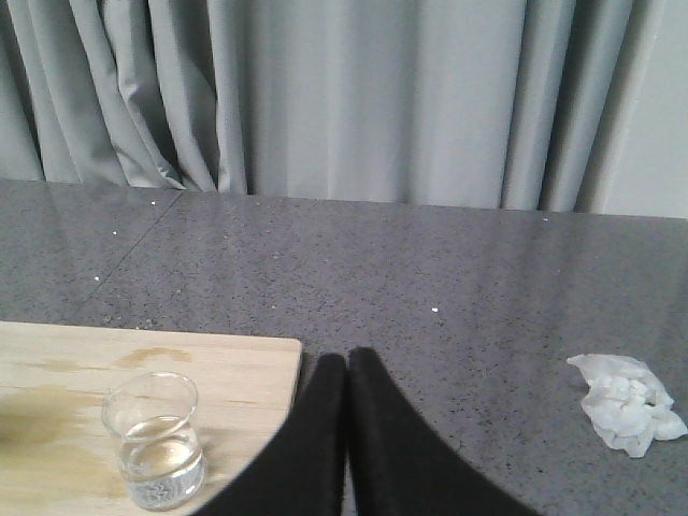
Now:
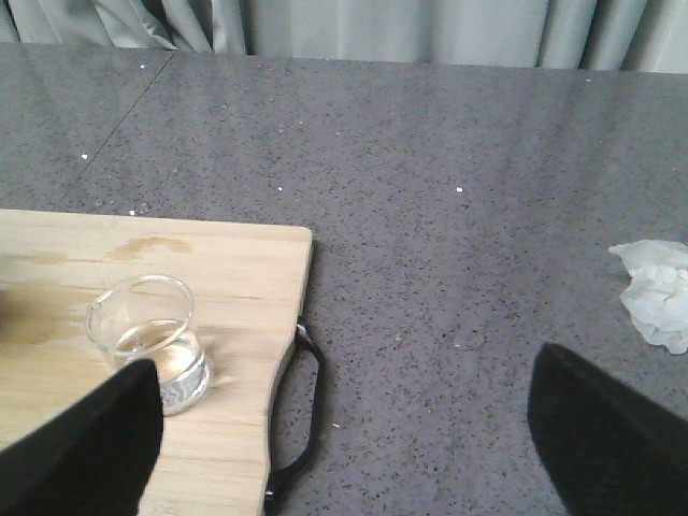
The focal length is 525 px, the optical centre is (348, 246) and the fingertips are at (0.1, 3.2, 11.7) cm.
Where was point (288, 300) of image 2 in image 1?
[279, 404]
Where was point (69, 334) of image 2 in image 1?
[74, 435]
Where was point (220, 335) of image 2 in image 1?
[215, 436]
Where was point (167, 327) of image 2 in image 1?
[171, 422]
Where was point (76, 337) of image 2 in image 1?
[82, 437]
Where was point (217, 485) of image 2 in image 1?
out of view
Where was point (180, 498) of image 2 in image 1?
out of view
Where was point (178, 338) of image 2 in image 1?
[179, 434]
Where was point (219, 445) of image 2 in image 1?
out of view
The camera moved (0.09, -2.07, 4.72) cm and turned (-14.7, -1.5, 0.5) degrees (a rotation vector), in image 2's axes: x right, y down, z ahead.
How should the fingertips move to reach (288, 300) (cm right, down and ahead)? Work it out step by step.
Same point in image 1: (279, 404)
Lens distortion: small
Corrected for the turn = (279, 404) rotated by (14.7, 1.5, -0.5) degrees = (296, 265)
Disparity in y = 265 − 300 = -35 px
Pixels from centre = 265 − 246 = 19 px
Depth = (focal length × move down − pixels from centre × move ahead) ÷ disparity = (525 × (-2.07) − 19 × 4.72) ÷ (-35) = (-1086.75 − 89.68) ÷ (-35) = -1176.43 ÷ (-35) = 33.6 cm
Right of the camera = (x − centre x) × depth ÷ focal length = (288 − 348) × 33.6 ÷ 525 = -3.8 cm
Down from the camera = (y − centre y) × depth ÷ focal length = (300 − 246) × 33.6 ÷ 525 = 3.5 cm
Offset = (right, down, depth) − fingertips = (-3.8, 3.5, 33.6) − (0.1, 3.2, 11.7) = (-3.9, 0.3, 21.9) cm
Would closing now pinch that exact spot? no
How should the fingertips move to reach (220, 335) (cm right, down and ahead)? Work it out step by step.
Same point in image 1: (215, 436)
Lens distortion: small
Corrected for the turn = (215, 436) rotated by (14.7, 1.5, -0.5) degrees = (238, 294)
Disparity in y = 294 − 335 = -41 px
Pixels from centre = 294 − 246 = 48 px
Depth = (focal length × move down − pixels from centre × move ahead) ÷ disparity = (525 × (-2.07) − 48 × 4.72) ÷ (-41) = (-1086.75 − 226.56) ÷ (-41) = -1313.31 ÷ (-41) = 32.0 cm
Right of the camera = (x − centre x) × depth ÷ focal length = (220 − 348) × 32.0 ÷ 525 = -7.8 cm
Down from the camera = (y − centre y) × depth ÷ focal length = (335 − 246) × 32.0 ÷ 525 = 5.4 cm
Offset = (right, down, depth) − fingertips = (-7.8, 5.4, 32.0) − (0.1, 3.2, 11.7) = (-7.9, 2.2, 20.3) cm
Would closing now pinch that exact spot? no
